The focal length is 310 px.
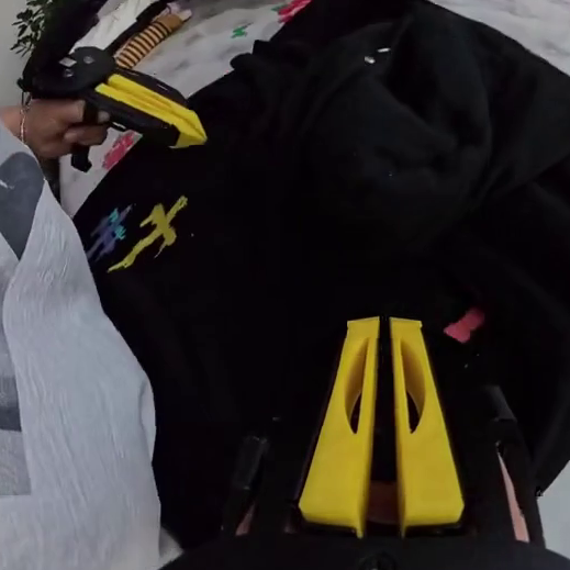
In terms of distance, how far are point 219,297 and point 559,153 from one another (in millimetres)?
301

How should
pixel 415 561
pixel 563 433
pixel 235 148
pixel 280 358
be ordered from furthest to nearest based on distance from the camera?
pixel 235 148 > pixel 280 358 > pixel 563 433 > pixel 415 561

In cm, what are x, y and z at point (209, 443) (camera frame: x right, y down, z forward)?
(-7.1, 13.0, 24.1)

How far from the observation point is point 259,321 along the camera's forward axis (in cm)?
25.6

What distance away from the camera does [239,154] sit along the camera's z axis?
325 millimetres

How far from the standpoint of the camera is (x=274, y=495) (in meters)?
0.059

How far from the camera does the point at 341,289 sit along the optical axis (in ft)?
0.764

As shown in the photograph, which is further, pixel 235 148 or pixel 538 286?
pixel 235 148

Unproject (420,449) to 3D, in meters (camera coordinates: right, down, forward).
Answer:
(0.030, 0.038, 0.060)

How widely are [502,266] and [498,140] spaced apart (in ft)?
0.315

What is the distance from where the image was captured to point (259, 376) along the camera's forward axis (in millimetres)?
241

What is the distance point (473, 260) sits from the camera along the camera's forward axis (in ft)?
0.591

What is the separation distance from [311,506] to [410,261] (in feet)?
0.638

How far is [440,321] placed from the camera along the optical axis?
193mm

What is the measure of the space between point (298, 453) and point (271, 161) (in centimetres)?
28.4

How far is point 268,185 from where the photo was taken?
0.295 meters

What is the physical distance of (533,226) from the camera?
6.09 inches

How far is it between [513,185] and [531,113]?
0.063 m

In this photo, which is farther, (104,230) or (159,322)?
(104,230)

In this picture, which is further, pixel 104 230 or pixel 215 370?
pixel 104 230

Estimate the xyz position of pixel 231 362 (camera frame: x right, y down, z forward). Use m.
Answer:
(-0.047, 0.064, 0.255)

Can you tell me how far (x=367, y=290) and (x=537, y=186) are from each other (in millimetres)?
146

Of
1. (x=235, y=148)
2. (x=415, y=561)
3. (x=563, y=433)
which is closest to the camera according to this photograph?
(x=415, y=561)
